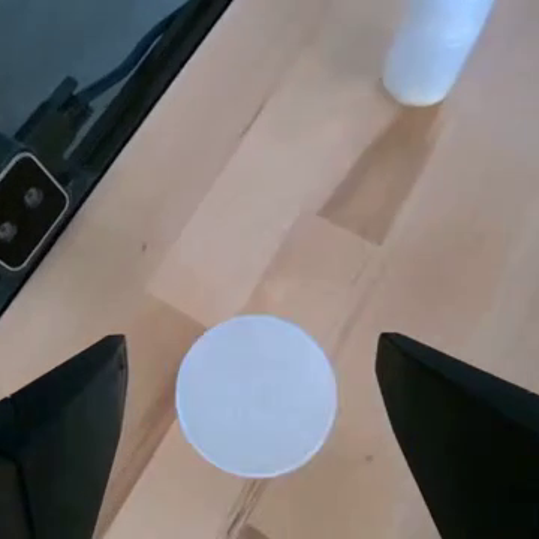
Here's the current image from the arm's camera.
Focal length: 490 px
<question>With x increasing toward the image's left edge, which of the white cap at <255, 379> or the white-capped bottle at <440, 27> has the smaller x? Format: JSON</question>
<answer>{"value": "the white-capped bottle"}</answer>
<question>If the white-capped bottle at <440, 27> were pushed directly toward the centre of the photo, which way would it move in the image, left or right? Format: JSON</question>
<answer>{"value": "left"}</answer>
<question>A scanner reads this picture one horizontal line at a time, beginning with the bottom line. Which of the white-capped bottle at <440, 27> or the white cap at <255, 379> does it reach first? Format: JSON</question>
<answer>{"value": "the white cap"}</answer>
